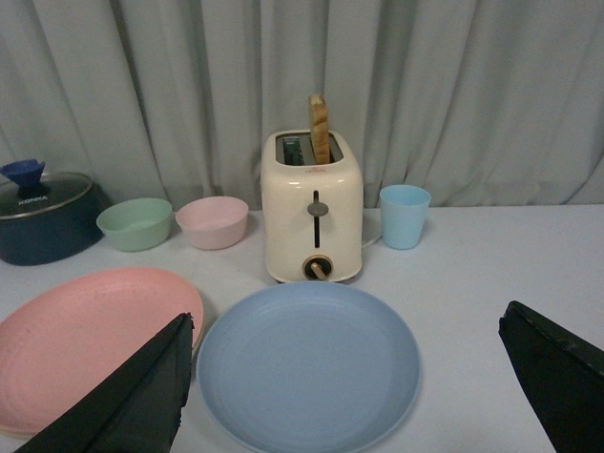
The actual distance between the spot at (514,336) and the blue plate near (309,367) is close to 34 cm.
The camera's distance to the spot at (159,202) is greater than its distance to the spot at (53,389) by 30 cm.
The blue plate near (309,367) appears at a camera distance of 41 cm.
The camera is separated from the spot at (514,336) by 9 cm.
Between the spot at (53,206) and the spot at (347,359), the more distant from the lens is the spot at (53,206).
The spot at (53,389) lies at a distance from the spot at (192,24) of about 50 cm.
